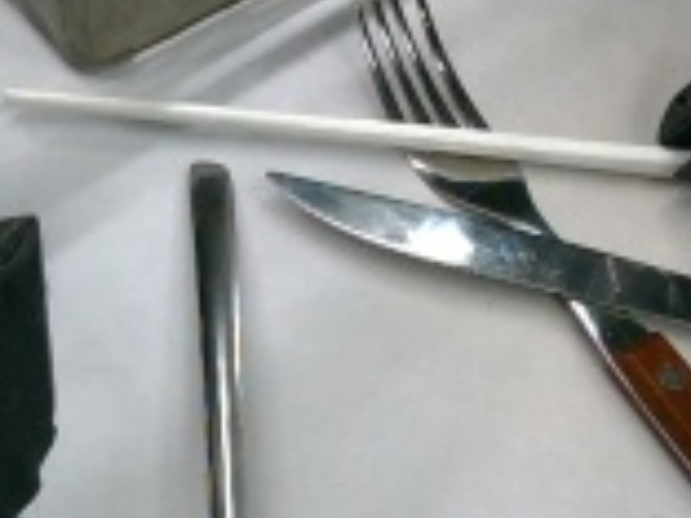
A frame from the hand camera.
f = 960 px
Input: What's the camera depth reading for pixel (11, 303)? Reply in plain English.
Output: Roughly 8.7 cm from the viewpoint.
Input: Would you say pixel (139, 281) sits under 51 cm away from the camera? True or false?
Output: true
Input: Estimate how far from the lens pixel (152, 19) is. Reply in plain English.
Output: About 23.4 cm.
Input: Estimate the distance that separates pixel (11, 303) and pixel (139, 281). Reply in plain English.
Output: My estimate is 12.3 cm.
Input: what is distance of pixel (578, 387) to the camera
Reply in plain English.
Output: Roughly 21.0 cm from the viewpoint.
Input: I want to know how far pixel (152, 90) is from the camera. Reply in plain English.
Output: That's 23.9 cm.
Input: From this vantage point, how far off is pixel (329, 250)? Reply in plain English.
Output: 22.0 cm.
